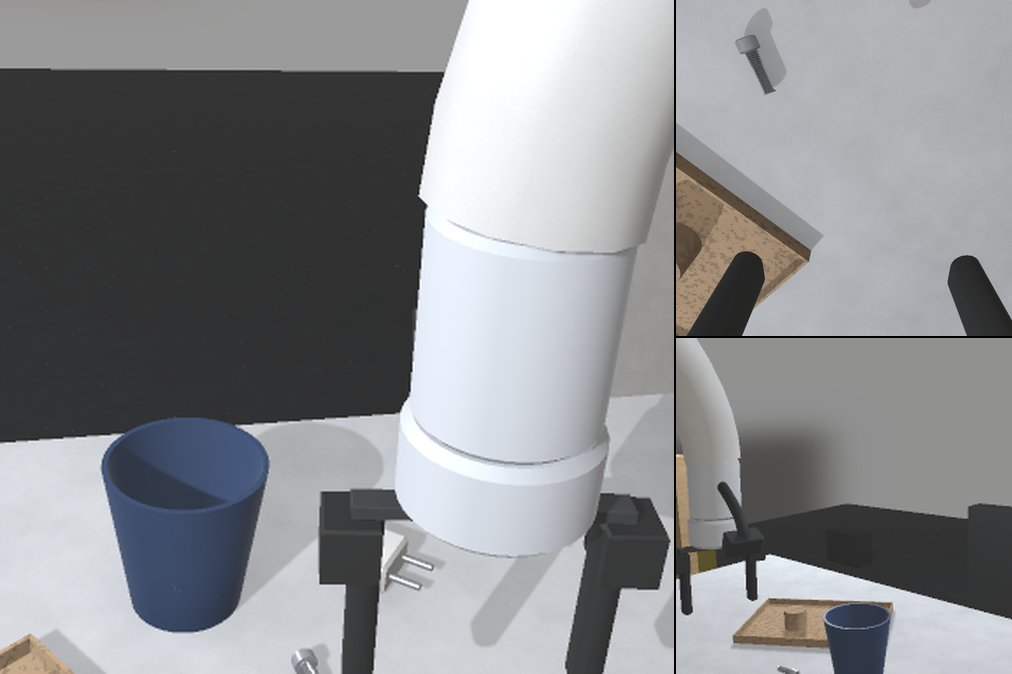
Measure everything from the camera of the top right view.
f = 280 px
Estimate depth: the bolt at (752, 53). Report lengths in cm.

16.2

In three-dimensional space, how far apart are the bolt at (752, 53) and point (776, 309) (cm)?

21.8

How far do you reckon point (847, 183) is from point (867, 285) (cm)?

10.1

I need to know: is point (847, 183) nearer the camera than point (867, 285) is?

Yes

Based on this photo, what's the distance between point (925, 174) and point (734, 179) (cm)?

13.8

